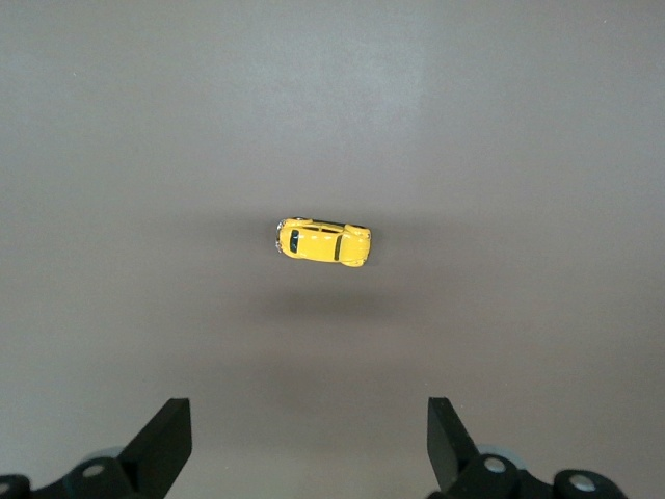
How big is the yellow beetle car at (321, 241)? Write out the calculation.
Actual span ≈ 10.5 cm
Edges: (277, 236), (369, 247)
Apparent span = √((369 - 277)² + (247 - 236)²) = 93 px
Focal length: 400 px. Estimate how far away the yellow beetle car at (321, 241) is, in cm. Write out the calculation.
Depth = focal length · actual span / apparent span = 400 · 10.5 / 93 = 45.2 cm
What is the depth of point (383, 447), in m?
0.556
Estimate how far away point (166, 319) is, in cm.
51.2
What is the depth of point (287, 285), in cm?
49.7
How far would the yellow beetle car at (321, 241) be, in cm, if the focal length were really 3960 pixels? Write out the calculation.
Depth = focal length · actual span / apparent span = 3960 · 10.5 / 93 = 447.1 cm
